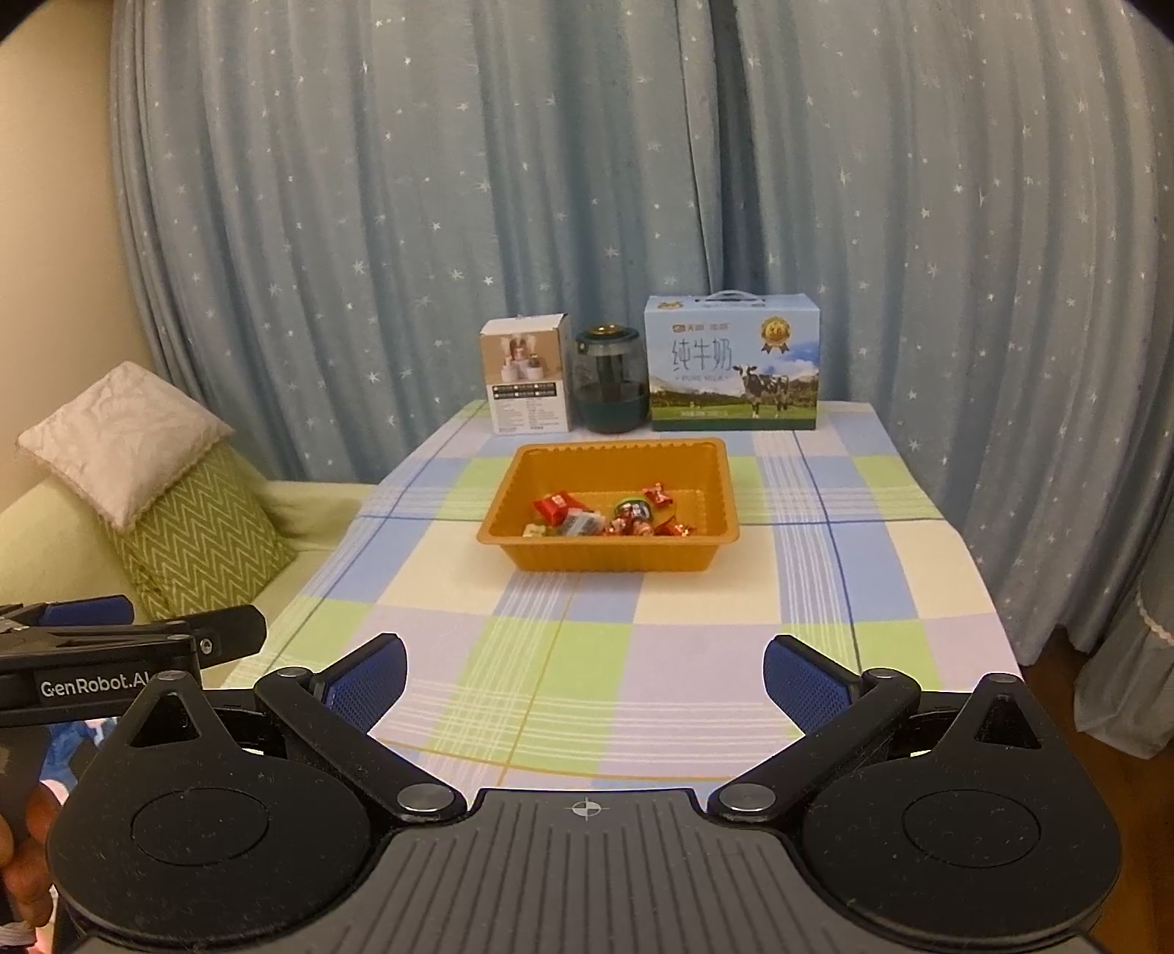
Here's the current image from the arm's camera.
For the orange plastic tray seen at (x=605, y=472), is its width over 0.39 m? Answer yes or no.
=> no
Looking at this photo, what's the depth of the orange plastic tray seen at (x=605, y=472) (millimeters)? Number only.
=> 733
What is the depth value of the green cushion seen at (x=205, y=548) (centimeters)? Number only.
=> 105.0
